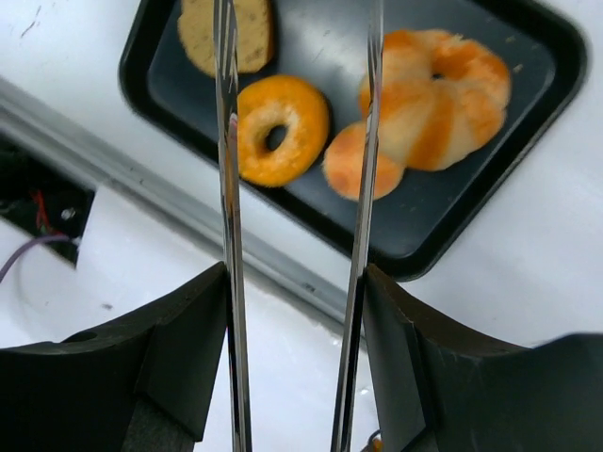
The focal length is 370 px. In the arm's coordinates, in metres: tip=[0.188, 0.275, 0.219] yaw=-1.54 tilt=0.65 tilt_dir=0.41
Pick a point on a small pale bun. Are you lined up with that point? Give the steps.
Small pale bun: at (342, 164)
Spot straight below the gripper: (360, 192)
Error right in the image ≈ -0.015 m
Error up in the image ≈ 0.023 m
Image right, in the arm's axes = (cos(yaw), sin(yaw)) = (cos(-1.54), sin(-1.54)) = (0.031, -1.000)
Image up, in the arm's axes = (-sin(yaw), cos(yaw)) = (1.000, 0.031)
Move = error right · image right + error up · image up = -0.015 · (0.031, -1.000) + 0.023 · (1.000, 0.031) = (0.023, 0.016) m
New position = tip + move = (0.188, 0.275) + (0.023, 0.016) = (0.211, 0.291) m
Length of the move = √(0.023² + 0.016²) = 0.028 m
Lined up (within 0.02 m)? 0.028 ≥ 0.02, so no
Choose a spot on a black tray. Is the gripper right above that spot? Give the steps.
Black tray: at (321, 33)
Spot straight below the gripper: (360, 192)
Error right in the image ≈ -0.042 m
Error up in the image ≈ 0.130 m
Image right, in the arm's axes = (cos(yaw), sin(yaw)) = (cos(-1.54), sin(-1.54)) = (0.031, -1.000)
Image up, in the arm's axes = (-sin(yaw), cos(yaw)) = (1.000, 0.031)
Move = error right · image right + error up · image up = -0.042 · (0.031, -1.000) + 0.130 · (1.000, 0.031) = (0.129, 0.046) m
New position = tip + move = (0.188, 0.275) + (0.129, 0.046) = (0.317, 0.321) m
Length of the move = √(0.129² + 0.046²) = 0.137 m
Lined up (within 0.02 m)? 0.137 ≥ 0.02, so no
